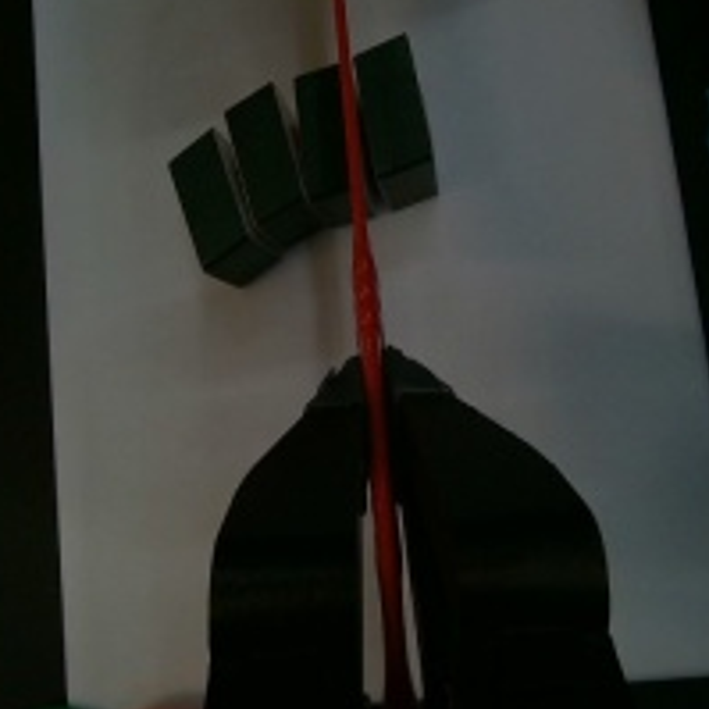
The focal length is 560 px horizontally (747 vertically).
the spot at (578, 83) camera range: 218 mm.
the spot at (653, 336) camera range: 208 mm.
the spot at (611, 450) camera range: 210 mm.
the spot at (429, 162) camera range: 194 mm.
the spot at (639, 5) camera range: 215 mm.
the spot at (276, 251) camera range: 230 mm.
